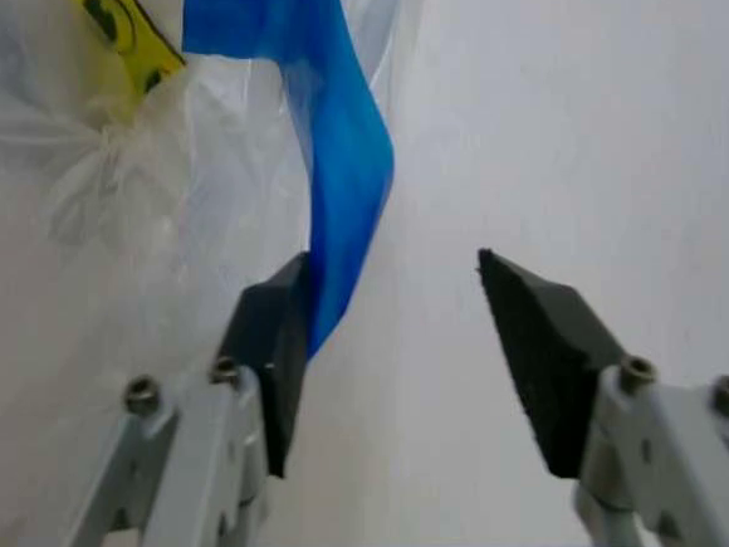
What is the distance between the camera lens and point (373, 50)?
24.1cm

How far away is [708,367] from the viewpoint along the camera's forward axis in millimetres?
252

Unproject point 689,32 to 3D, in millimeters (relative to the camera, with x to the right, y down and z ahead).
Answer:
(192, -107, 244)

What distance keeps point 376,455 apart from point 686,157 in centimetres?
23.1

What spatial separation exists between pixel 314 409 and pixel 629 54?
0.247 meters

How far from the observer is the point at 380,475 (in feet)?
0.826

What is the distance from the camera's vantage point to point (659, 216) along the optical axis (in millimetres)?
248

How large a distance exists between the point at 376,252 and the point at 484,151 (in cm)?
7.9

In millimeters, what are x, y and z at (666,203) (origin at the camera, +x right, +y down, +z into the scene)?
(182, -32, 248)

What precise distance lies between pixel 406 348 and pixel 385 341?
0.013 m

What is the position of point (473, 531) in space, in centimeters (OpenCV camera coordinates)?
(6.8, 12.1, 25.4)

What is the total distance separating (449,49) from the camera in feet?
0.798

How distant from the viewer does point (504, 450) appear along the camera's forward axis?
253mm

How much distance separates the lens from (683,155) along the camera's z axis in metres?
0.247

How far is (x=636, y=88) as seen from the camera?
24.5 cm

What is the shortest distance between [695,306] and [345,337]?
8.44 inches

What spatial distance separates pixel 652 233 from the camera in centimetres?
24.8

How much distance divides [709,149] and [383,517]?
25.8 cm
